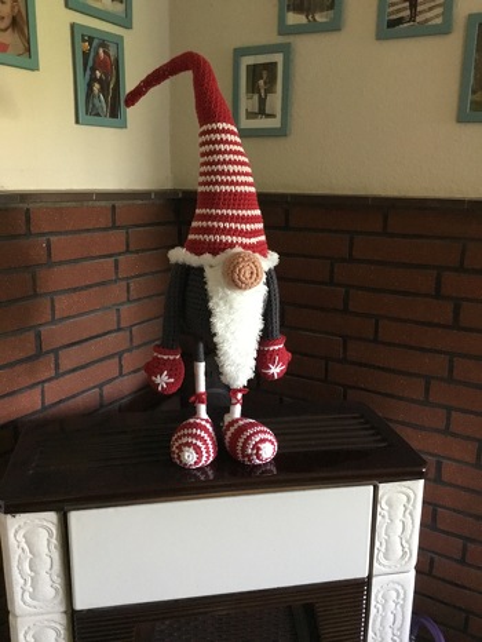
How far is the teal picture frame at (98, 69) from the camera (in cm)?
141.8
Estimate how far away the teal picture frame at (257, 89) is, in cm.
150.3
